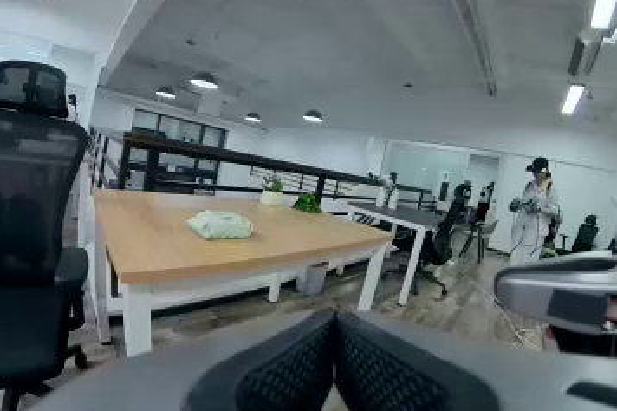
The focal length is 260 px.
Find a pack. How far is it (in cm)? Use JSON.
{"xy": [220, 228], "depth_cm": 72.4}
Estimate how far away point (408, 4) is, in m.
3.22
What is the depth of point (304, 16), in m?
3.98
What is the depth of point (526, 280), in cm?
14.2
